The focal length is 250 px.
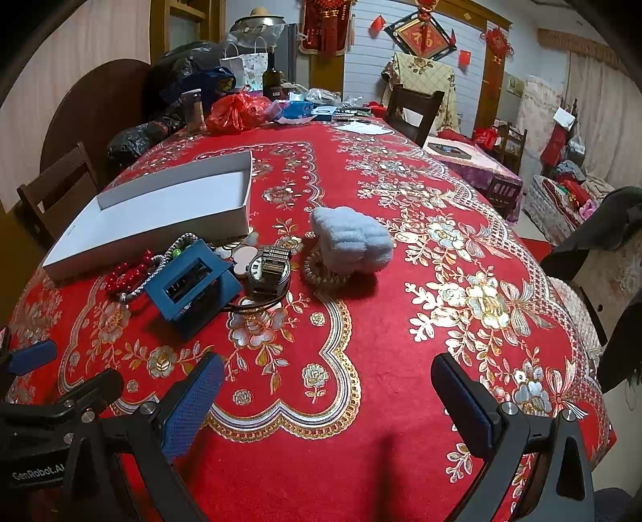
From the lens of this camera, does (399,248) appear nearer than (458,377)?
No

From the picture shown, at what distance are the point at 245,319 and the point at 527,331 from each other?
25.1 cm

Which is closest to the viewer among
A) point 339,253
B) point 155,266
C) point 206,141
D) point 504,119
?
point 339,253

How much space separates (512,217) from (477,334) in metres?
2.337

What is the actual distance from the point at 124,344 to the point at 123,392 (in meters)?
0.045

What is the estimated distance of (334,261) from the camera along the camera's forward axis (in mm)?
184

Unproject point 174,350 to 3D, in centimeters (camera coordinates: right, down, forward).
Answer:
(-11.2, 4.9, 15.8)

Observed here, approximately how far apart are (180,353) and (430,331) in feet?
0.620

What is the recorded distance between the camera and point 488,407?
64 mm

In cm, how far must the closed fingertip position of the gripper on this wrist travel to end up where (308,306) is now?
6.5

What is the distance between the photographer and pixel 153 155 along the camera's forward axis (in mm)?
561

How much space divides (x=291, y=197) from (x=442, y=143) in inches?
88.55

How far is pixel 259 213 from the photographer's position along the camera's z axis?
0.283m

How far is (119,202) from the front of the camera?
339mm

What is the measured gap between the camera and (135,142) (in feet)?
2.099

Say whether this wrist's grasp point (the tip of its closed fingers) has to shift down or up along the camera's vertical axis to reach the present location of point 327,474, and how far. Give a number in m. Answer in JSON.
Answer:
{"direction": "down", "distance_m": 0.069}

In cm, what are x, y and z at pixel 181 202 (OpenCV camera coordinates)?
(-20.9, -12.3, 30.9)

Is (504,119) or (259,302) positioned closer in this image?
(259,302)

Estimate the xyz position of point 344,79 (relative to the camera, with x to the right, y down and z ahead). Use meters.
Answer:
(0.237, -2.272, 2.022)

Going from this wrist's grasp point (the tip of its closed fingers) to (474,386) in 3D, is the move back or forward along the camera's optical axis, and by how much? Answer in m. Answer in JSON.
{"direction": "back", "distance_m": 0.052}

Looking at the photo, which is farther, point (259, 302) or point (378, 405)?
point (259, 302)

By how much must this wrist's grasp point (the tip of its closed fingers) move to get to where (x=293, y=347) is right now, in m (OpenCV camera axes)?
(-0.022, 0.006, 0.037)

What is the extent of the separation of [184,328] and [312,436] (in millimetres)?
124

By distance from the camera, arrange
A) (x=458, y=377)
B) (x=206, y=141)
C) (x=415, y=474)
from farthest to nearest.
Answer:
(x=206, y=141), (x=415, y=474), (x=458, y=377)

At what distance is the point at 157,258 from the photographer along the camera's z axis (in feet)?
0.667

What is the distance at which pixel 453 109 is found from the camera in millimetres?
2103

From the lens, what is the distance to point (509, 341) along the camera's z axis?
16.5 centimetres
